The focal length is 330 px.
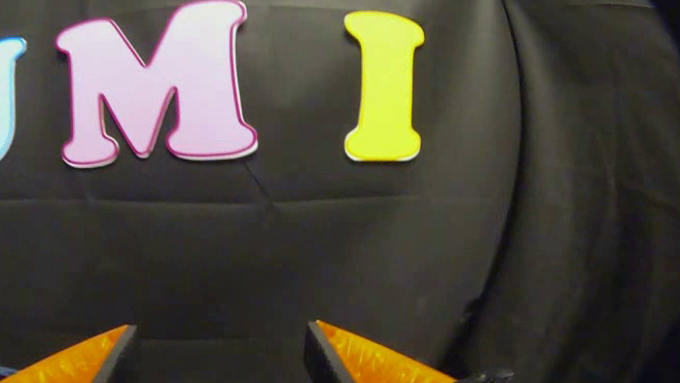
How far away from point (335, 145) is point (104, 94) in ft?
1.45

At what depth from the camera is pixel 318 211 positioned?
62.9cm

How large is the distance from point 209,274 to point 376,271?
349 millimetres

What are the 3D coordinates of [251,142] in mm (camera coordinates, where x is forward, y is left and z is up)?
(562, 153, 99)

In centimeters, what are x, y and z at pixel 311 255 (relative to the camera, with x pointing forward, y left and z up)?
(64.4, 5.3, -14.4)

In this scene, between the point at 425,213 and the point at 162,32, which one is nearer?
the point at 162,32

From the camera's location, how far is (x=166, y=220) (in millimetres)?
540

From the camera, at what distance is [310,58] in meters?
0.56

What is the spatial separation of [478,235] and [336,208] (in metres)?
0.41

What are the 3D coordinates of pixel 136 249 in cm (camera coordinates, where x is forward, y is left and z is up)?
(53.1, 37.6, -13.1)

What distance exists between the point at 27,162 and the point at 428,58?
862 mm

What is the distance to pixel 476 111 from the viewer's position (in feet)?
2.31

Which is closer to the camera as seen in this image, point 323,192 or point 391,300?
point 323,192

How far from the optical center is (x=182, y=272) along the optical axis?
569 mm

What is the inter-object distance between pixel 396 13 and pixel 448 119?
273 mm

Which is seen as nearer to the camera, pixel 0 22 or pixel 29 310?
pixel 0 22

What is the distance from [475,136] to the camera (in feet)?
2.35

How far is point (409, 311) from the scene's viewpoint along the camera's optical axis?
76.5 centimetres

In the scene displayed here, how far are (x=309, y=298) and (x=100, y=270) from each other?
439mm

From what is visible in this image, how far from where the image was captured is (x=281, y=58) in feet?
1.80

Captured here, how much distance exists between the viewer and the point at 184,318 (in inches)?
23.15
